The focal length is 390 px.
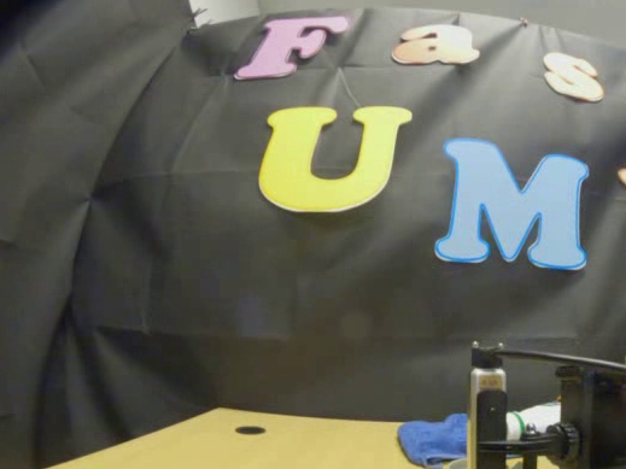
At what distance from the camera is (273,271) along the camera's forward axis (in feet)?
2.885

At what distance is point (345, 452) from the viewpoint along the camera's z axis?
537 mm

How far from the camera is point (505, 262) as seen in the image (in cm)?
77.0

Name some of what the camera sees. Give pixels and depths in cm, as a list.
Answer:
- crumpled blue cloth [432, 438]: 50.0 cm

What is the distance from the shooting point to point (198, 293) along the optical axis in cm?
91.0

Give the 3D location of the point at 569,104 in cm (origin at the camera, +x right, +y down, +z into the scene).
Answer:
(63.8, -45.5, 85.7)

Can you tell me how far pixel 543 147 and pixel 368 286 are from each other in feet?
1.900

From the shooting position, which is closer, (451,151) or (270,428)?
(270,428)

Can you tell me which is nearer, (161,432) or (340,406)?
(161,432)

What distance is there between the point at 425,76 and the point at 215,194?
63.0 centimetres

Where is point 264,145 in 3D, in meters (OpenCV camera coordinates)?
(-0.140, -0.257, 0.977)

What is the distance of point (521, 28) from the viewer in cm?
98.3

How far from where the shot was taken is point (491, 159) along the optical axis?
2.775ft

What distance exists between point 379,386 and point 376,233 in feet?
1.232

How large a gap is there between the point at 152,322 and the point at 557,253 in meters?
1.005

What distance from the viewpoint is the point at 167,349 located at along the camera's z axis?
2.945ft

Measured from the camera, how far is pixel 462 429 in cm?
53.2

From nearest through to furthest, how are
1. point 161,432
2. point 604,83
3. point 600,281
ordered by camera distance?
point 161,432, point 600,281, point 604,83
